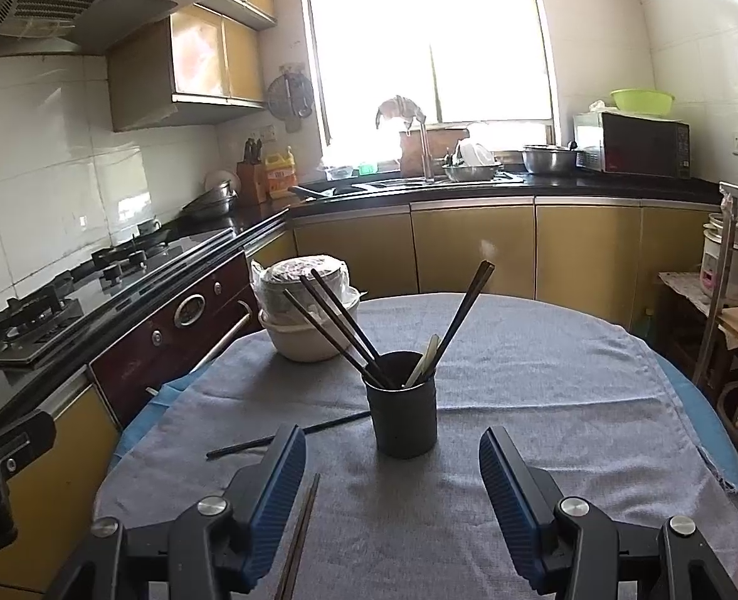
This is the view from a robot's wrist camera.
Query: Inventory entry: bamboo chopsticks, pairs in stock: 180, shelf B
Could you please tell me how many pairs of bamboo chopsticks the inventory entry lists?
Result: The entry lists 180 pairs of bamboo chopsticks.
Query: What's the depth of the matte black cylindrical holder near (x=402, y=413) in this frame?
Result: About 0.398 m
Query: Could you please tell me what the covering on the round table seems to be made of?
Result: It seems to be made of woven fabric.
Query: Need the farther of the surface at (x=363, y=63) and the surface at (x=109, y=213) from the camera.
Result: The surface at (x=363, y=63)
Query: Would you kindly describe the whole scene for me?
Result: This is a kitchen with yellowish cabinets, a dark countertop, a gas stove on the left and a bright window above the sink. In front is a round table with a greyish cloth, holding a dark cup of sticks and utensils, a few loose sticks and a pale bowl with a plastic-wrapped item. Two dark gripper fingers reach in from the bottom of the view.
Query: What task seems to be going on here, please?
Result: Putting chopsticks into a holder
